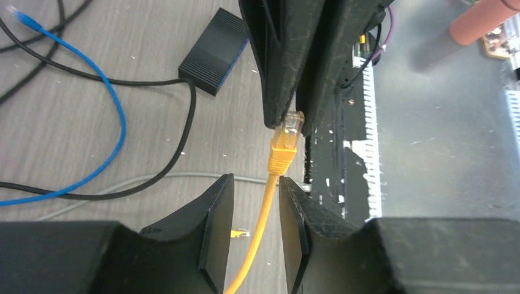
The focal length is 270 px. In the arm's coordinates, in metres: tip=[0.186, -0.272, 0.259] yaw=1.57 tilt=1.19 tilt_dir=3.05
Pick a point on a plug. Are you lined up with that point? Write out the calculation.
Plug: pixel (286, 144)
Going straight down, the gripper lands at: (222, 211)
Error right in the image ≈ 0.013 m
Error up in the image ≈ 0.016 m
Image right, in the arm's axes = (cos(yaw), sin(yaw)) = (cos(1.57), sin(1.57)) = (0.001, 1.000)
Image up, in the arm's axes = (-sin(yaw), cos(yaw)) = (-1.000, 0.001)
Move = error right · image right + error up · image up = 0.013 · (0.001, 1.000) + 0.016 · (-1.000, 0.001) = (-0.016, 0.013) m
Target = tip + move = (0.186, -0.272) + (-0.016, 0.013) = (0.170, -0.259) m
Length of the move = √((-0.016)² + 0.013²) = 0.021 m
Lined up (within 0.02 m)? 0.021 ≥ 0.02, so no
